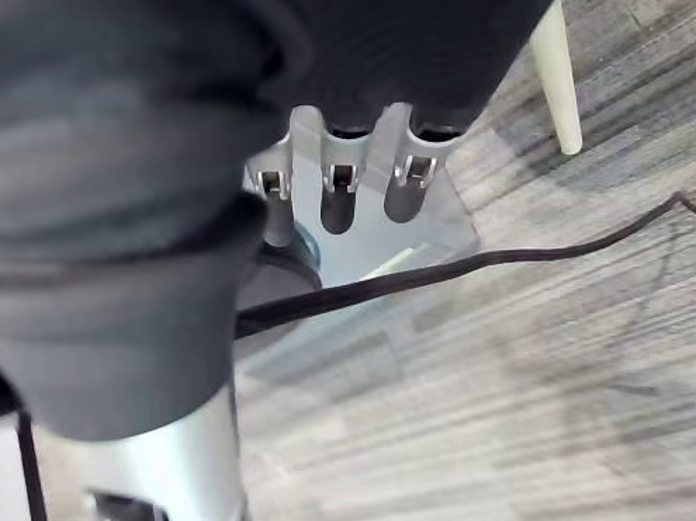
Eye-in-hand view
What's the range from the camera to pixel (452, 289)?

about 63.2cm

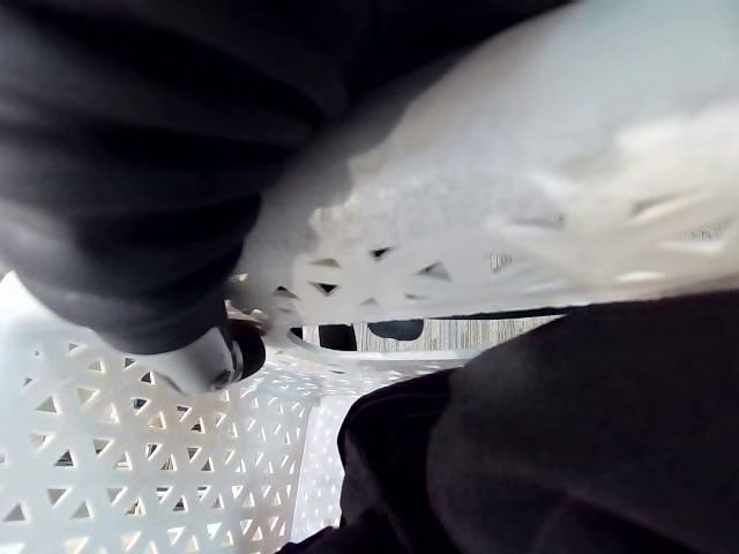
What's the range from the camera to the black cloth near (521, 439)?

about 7.1cm

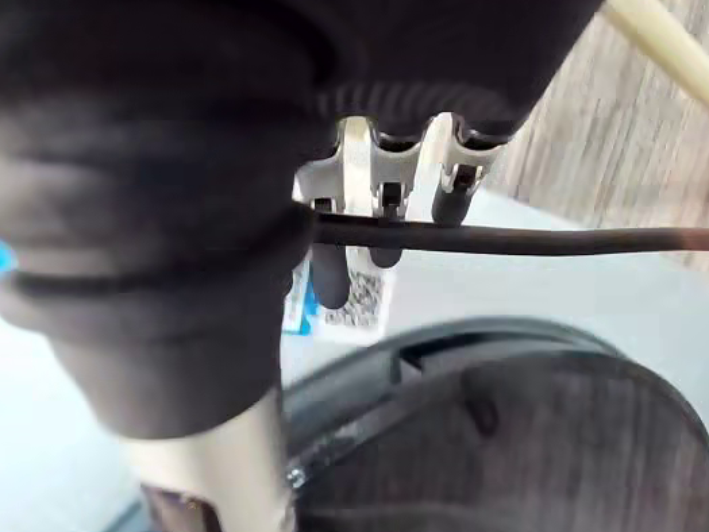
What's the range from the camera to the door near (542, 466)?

about 16.8cm

